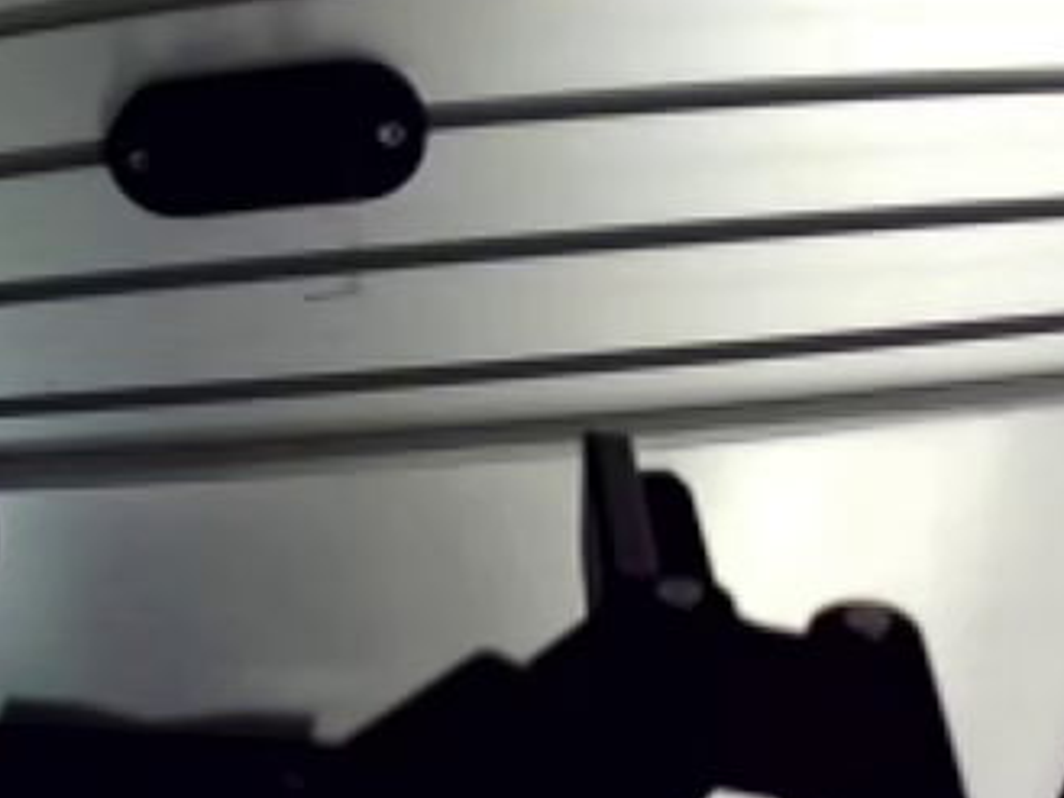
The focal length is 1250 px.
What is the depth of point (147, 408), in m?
0.453
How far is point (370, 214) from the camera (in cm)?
41.2
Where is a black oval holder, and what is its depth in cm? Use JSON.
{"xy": [289, 134], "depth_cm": 38.2}
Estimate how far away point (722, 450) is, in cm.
45.6
